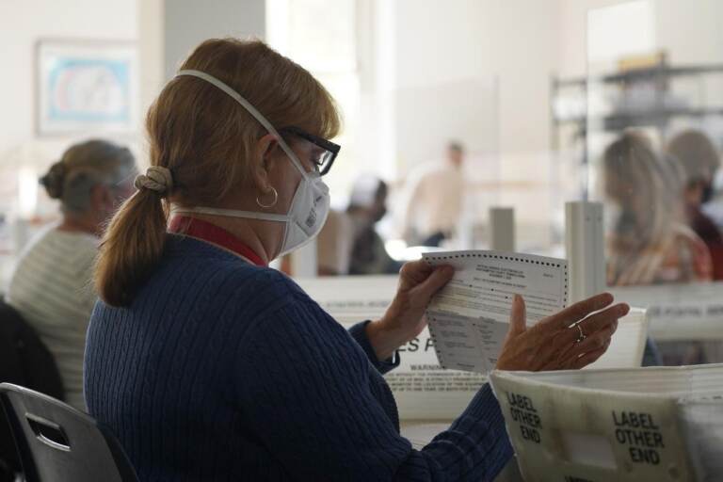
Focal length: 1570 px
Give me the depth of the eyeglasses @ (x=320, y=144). 1935 millimetres
